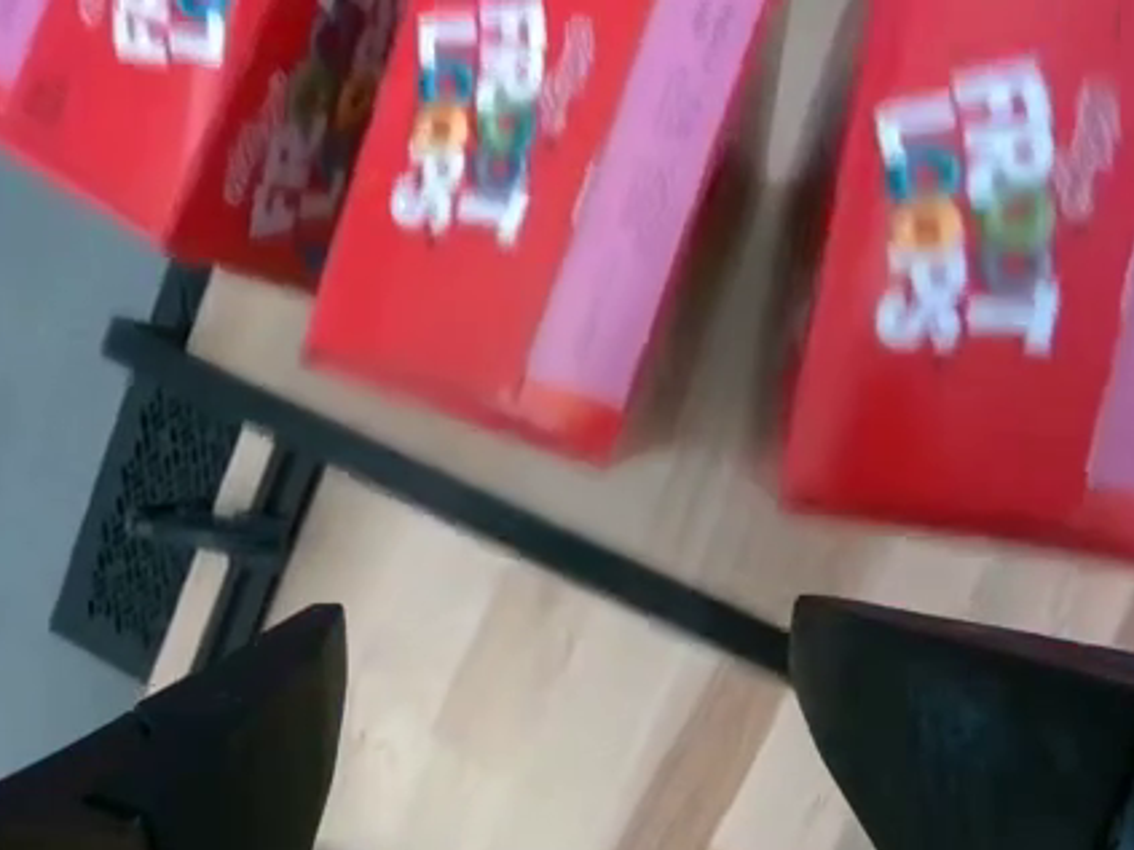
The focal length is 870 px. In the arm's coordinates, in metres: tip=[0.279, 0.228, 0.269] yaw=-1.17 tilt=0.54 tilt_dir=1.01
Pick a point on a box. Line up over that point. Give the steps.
Box: pixel (1071, 130)
Where the gripper would land: (662, 607)
Gap right in the image ~ 0.057 m
Gap up in the image ~ 0.054 m
Image right, in the arm's axes = (cos(yaw), sin(yaw)) = (cos(-1.17), sin(-1.17)) = (0.390, -0.921)
Image up, in the arm's axes = (-sin(yaw), cos(yaw)) = (0.921, 0.390)
Move = gap right * image right + gap up * image up = 0.057 * (0.390, -0.921) + 0.054 * (0.921, 0.390) = (0.072, -0.031) m
Target = tip + move = (0.279, 0.228) + (0.072, -0.031) = (0.351, 0.197) m
Length of the move = sqrt(0.072**2 + (-0.031)**2) = 0.078 m
Lined up before moving (within 0.02 m)? 0.078 >= 0.02, so no
